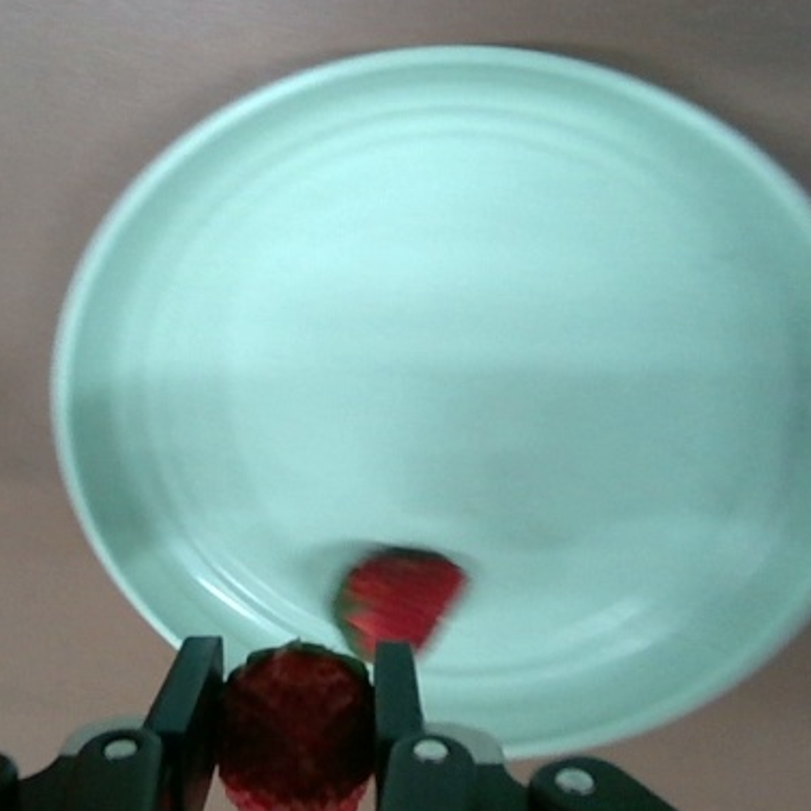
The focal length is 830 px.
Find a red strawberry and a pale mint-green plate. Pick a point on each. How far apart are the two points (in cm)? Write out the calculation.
Red strawberry: pixel (395, 597), depth ≈ 23.1 cm
Pale mint-green plate: pixel (485, 307), depth ≈ 20.9 cm
Gap across the image ≈ 8.1 cm
Depth gap = 23.1 - 20.9 = 2.2 cm
Distance = √(gap across the image² + depth gap²) = √(8.1² + 2.2²) = 8.4 cm
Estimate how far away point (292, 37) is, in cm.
18.9
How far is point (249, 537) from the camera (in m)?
0.250
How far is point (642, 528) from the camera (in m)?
0.231
